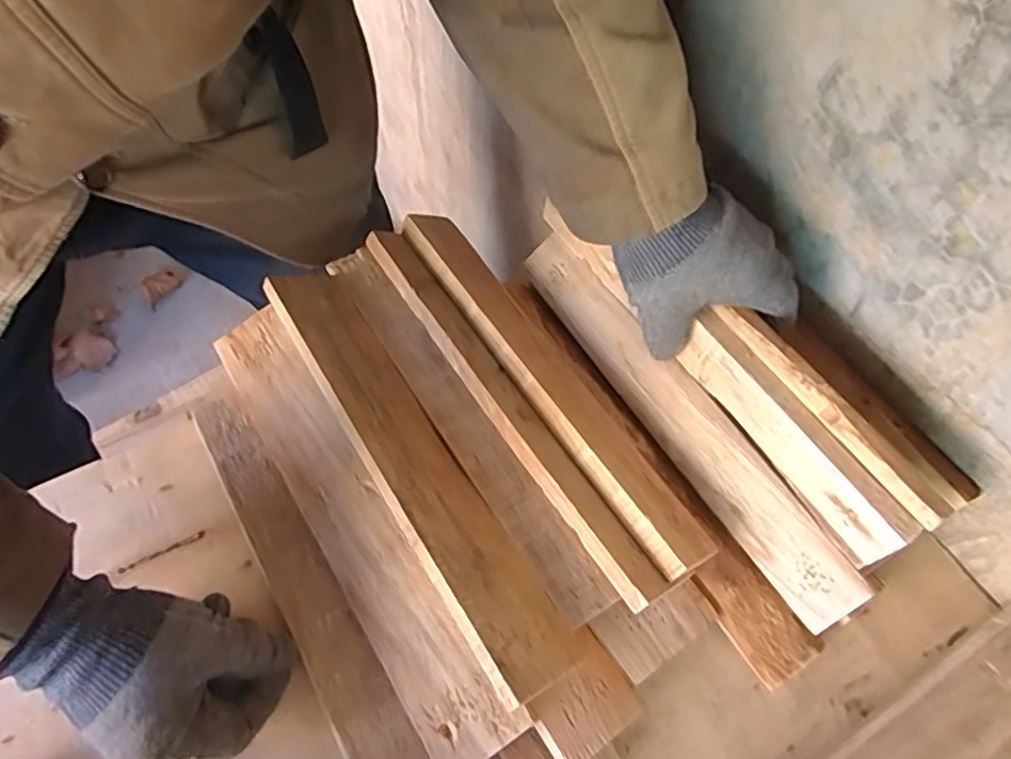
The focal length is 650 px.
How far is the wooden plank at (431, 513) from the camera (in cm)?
45.3
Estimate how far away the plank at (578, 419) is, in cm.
48.9
